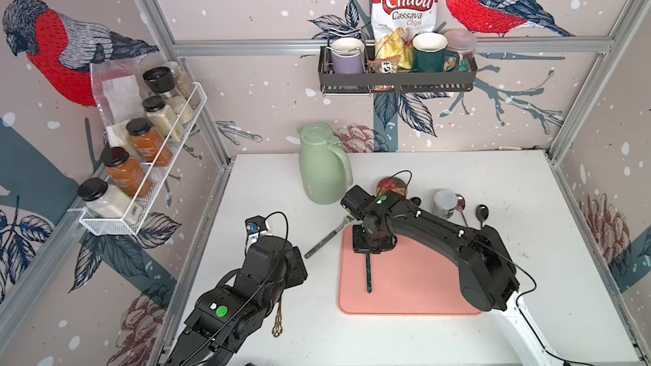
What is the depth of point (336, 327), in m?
0.86
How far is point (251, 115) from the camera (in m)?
1.14
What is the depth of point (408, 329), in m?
0.86
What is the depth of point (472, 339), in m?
0.85
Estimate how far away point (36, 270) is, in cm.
55.8
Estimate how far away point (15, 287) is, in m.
0.54
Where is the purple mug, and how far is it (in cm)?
(347, 53), 80.5 cm
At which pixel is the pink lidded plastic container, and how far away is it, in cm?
(464, 42), 86.1 cm
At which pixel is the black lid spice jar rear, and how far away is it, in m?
(160, 79), 0.798 m
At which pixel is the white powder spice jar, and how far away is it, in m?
(100, 199), 0.605 m
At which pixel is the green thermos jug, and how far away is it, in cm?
(324, 164), 96.7 cm
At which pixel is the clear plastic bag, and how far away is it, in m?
(120, 89), 0.715 m
